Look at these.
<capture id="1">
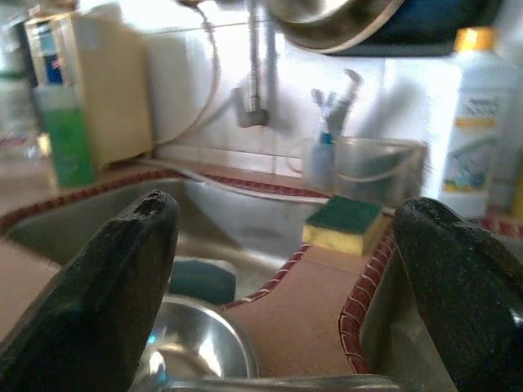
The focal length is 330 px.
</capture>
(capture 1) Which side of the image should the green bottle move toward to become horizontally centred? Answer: right
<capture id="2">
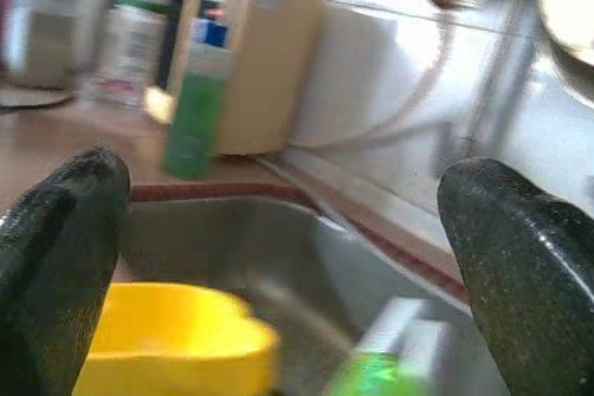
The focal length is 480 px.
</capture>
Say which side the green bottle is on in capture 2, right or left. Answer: left
